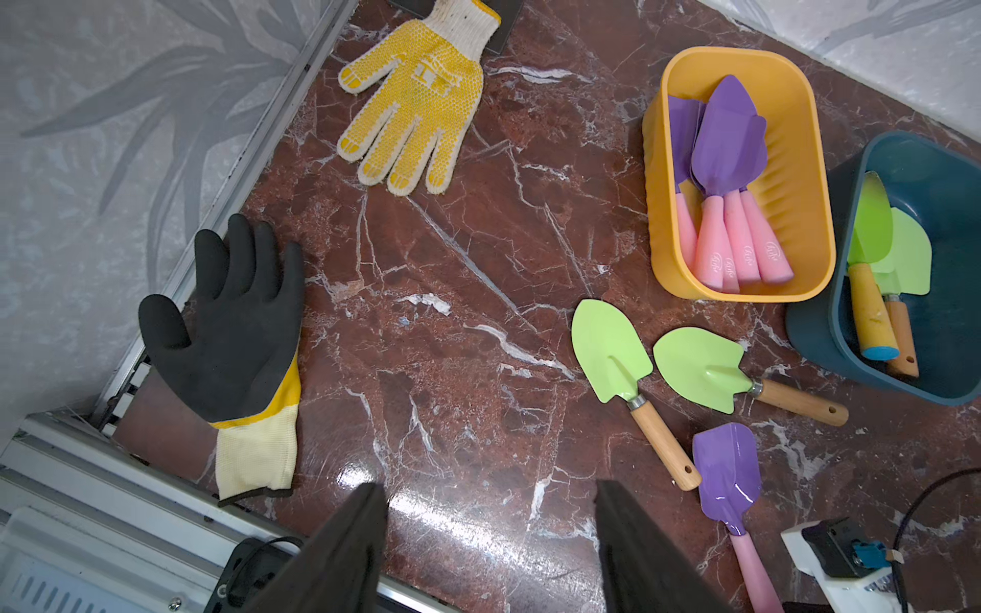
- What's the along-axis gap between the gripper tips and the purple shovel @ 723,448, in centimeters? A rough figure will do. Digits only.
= 19
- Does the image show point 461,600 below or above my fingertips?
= Below.
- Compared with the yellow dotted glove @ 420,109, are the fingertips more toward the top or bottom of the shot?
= Bottom.
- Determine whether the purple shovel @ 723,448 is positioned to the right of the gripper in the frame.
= Yes.
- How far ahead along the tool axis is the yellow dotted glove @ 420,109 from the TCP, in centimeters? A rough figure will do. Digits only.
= 37
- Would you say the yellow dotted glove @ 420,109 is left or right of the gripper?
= left
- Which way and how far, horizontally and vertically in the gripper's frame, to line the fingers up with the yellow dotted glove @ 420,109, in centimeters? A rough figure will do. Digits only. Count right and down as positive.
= -7, -10
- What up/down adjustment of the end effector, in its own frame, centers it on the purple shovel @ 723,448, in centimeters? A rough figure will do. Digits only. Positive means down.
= 19
